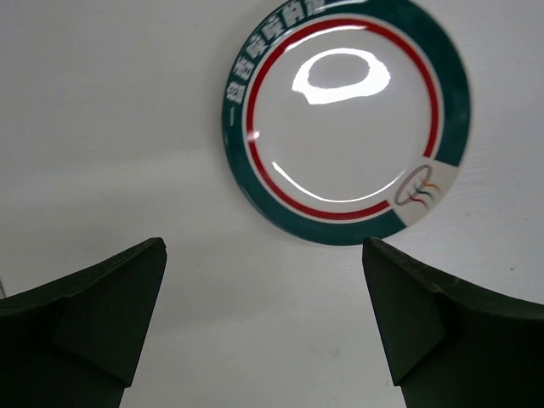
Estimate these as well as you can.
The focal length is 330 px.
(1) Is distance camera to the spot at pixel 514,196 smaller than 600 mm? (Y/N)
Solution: Y
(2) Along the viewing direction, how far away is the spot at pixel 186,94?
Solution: 263 mm
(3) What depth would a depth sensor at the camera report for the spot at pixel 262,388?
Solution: 318 mm
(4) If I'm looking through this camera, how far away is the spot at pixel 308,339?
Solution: 311 mm
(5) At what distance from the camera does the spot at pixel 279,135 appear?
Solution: 267 mm
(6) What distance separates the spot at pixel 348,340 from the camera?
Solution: 314 mm
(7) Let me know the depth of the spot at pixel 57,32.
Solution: 249 mm
